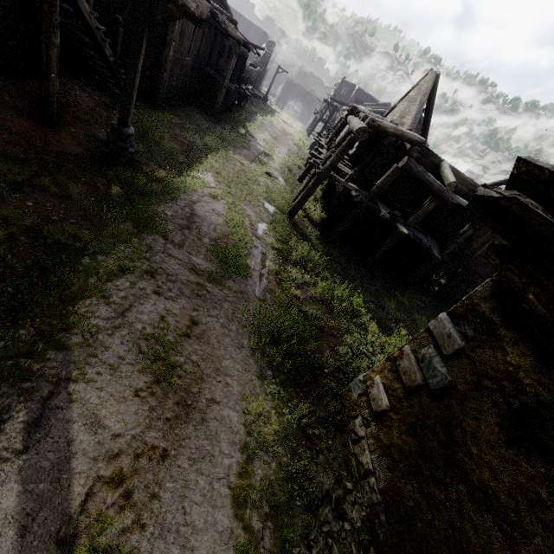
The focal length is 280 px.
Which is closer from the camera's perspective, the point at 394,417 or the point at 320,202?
the point at 394,417

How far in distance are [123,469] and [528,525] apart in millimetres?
4527

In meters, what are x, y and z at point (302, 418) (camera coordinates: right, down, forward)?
(0.50, 2.77, 5.42)

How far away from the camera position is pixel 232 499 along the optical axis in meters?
3.64

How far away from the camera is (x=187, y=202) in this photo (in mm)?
9312

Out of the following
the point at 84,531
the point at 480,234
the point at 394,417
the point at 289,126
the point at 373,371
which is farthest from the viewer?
the point at 289,126

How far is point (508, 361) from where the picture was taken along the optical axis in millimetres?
3598

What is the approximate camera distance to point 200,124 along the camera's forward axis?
17.1m

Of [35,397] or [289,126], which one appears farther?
[289,126]

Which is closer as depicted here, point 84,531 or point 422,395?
point 84,531

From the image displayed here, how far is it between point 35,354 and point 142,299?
187 cm

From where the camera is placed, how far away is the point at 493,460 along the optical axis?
335 cm

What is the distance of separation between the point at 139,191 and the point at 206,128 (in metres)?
11.1

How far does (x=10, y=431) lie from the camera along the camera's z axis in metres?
3.11

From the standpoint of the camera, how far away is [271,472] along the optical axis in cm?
426

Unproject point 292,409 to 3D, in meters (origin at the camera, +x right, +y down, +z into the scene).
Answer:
(0.30, 2.61, 5.43)

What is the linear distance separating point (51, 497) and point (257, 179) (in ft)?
45.1

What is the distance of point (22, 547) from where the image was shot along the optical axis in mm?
2576

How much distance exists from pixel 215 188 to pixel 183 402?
8973mm

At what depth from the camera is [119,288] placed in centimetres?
536

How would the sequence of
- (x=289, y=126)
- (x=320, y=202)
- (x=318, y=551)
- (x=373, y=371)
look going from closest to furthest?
(x=318, y=551), (x=373, y=371), (x=320, y=202), (x=289, y=126)

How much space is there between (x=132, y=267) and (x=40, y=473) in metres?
3.72

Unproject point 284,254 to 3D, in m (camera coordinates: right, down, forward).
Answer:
(0.28, -0.86, 10.38)
